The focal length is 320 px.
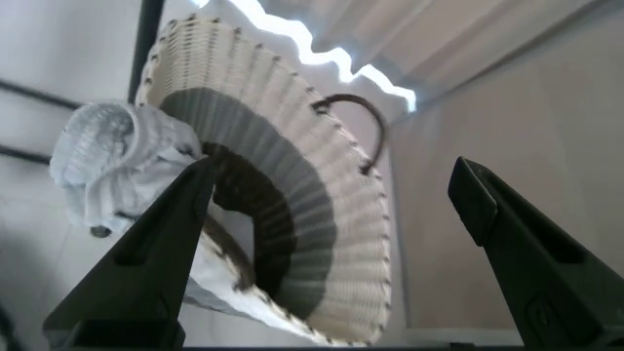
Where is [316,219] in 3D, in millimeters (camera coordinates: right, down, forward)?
(14, 96, 679)

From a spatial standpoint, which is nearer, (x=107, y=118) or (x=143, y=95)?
(x=107, y=118)

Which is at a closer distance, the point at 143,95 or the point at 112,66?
the point at 143,95

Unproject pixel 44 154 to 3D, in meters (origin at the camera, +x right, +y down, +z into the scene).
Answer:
(-0.576, -0.044, 0.675)

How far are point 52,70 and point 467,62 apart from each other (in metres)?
1.31

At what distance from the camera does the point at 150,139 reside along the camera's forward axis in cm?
27.0

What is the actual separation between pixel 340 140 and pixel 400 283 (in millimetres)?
739

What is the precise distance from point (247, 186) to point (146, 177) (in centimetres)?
47.5

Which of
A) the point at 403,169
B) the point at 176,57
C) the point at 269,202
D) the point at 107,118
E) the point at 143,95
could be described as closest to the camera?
the point at 107,118

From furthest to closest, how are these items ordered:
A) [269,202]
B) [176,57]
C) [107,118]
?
[269,202]
[176,57]
[107,118]

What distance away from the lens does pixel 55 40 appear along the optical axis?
76.2 centimetres

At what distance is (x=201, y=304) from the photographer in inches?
23.92

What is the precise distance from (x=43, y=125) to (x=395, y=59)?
1.15 meters

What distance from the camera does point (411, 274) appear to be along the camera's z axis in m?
1.05

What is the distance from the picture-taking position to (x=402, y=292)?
1063 millimetres

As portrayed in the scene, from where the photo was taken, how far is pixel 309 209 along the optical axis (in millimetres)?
697

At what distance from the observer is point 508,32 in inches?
41.70

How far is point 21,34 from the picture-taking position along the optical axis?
2.394ft

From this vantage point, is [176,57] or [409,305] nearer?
[176,57]

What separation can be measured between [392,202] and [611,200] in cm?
62.8

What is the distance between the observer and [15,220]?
61.4 cm

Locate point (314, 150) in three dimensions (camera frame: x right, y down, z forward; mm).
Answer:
(9, -47, 603)

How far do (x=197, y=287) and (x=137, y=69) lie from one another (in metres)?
0.34
